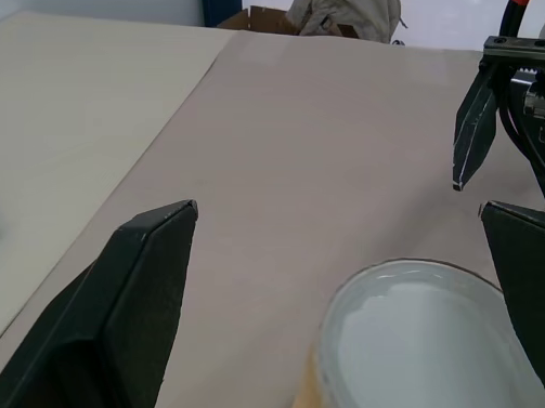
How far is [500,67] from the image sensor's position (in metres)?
0.19

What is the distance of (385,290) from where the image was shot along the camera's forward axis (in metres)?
0.17

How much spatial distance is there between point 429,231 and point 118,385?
1.031 feet

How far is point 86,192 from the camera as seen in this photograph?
1.317 feet

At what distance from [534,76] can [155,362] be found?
210mm

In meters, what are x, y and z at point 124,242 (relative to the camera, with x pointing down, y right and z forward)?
(0.007, -0.025, 0.075)

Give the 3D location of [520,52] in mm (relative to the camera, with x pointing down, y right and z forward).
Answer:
(-69, 112, 182)

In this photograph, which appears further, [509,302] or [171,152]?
[171,152]

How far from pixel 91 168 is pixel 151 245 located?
1.275 ft

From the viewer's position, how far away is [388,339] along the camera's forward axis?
6.16 inches

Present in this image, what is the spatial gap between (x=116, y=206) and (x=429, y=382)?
12.31 inches

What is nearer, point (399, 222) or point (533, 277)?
point (533, 277)

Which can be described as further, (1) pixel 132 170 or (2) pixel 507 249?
(1) pixel 132 170

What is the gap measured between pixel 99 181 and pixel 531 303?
0.40 metres

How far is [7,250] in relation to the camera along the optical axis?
0.35m

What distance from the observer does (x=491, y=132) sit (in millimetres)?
183

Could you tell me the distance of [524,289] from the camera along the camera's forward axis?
81mm

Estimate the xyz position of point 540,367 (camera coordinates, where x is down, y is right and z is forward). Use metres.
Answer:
(0.031, 0.050, 0.077)

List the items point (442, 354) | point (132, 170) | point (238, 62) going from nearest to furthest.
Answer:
1. point (442, 354)
2. point (132, 170)
3. point (238, 62)

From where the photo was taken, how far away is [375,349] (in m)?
0.15

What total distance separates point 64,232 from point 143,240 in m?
0.33

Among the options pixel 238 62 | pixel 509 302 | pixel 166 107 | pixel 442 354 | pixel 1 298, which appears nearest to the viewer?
pixel 509 302

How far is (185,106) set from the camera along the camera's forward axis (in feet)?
1.71
